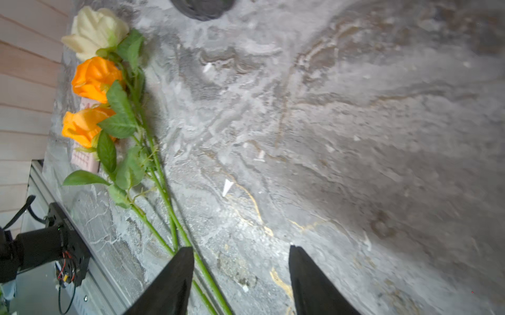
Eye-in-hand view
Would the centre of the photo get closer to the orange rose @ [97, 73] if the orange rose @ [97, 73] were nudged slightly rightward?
yes
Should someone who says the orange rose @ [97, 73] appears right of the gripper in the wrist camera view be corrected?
yes
